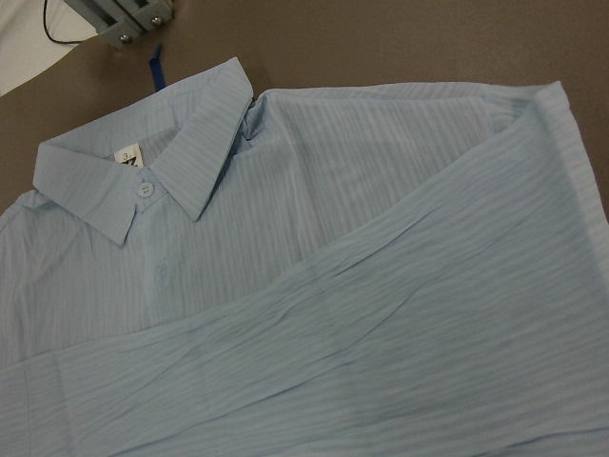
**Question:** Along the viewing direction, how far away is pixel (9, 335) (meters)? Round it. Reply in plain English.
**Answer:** The range from the camera to pixel (9, 335) is 0.35 m.

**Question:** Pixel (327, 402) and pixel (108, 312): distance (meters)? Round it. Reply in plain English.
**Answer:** The vector from pixel (327, 402) to pixel (108, 312) has a length of 0.18 m.

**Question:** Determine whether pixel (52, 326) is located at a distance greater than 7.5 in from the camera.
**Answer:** Yes.

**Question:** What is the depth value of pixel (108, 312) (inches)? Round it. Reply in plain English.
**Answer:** In camera coordinates, pixel (108, 312) has a depth of 13 in.

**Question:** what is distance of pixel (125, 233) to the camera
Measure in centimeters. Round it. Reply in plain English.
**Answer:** Pixel (125, 233) appears at a camera distance of 34 cm.

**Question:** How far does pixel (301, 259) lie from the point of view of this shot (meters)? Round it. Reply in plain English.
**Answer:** In this image, the depth of pixel (301, 259) is roughly 0.28 m.

